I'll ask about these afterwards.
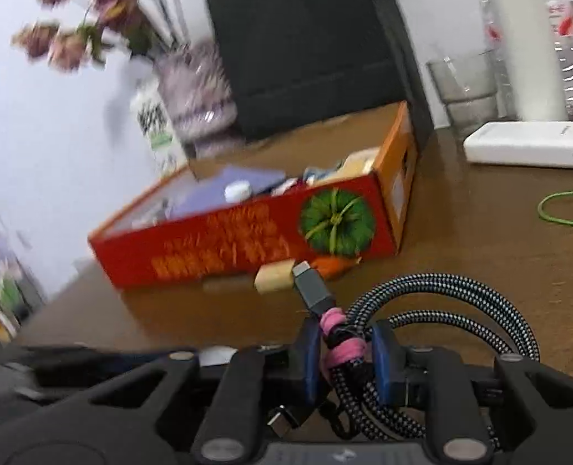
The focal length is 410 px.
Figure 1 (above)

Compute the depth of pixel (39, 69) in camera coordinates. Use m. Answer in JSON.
{"answer_m": 0.929}

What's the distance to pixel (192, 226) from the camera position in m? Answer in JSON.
{"answer_m": 0.348}

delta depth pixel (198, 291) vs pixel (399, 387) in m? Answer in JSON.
{"answer_m": 0.285}

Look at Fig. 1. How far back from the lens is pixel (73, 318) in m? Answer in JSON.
{"answer_m": 0.437}

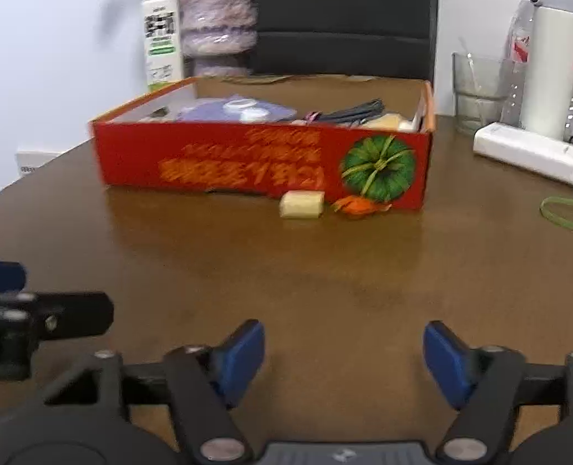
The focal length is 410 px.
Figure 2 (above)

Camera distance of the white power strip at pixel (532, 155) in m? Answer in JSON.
{"answer_m": 0.379}

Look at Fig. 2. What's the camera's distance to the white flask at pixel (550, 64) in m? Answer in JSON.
{"answer_m": 0.381}

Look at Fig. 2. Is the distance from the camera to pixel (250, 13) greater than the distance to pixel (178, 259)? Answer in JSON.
{"answer": true}

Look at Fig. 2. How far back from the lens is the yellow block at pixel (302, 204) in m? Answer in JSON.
{"answer_m": 0.326}

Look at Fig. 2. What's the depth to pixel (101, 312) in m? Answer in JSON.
{"answer_m": 0.152}

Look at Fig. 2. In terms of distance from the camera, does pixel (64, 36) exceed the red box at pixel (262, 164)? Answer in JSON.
{"answer": true}

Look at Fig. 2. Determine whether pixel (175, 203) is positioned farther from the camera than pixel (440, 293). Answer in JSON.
{"answer": true}

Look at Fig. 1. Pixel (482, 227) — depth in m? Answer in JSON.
{"answer_m": 0.288}

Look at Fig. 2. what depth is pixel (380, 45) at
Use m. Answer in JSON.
{"answer_m": 0.490}

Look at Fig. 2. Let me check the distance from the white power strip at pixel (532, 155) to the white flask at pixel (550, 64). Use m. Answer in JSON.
{"answer_m": 0.125}

